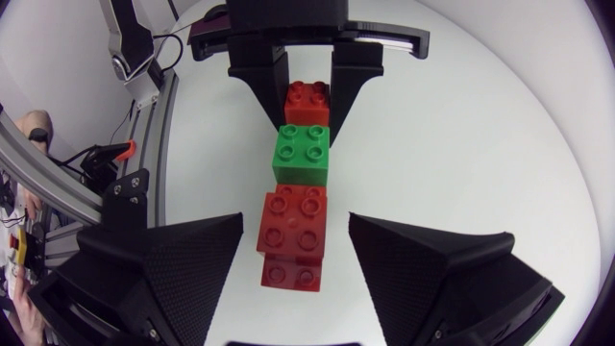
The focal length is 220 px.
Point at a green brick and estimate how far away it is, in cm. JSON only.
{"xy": [300, 163], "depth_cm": 12.1}
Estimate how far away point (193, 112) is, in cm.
34.9
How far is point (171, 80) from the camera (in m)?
0.379
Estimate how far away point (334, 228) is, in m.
0.224
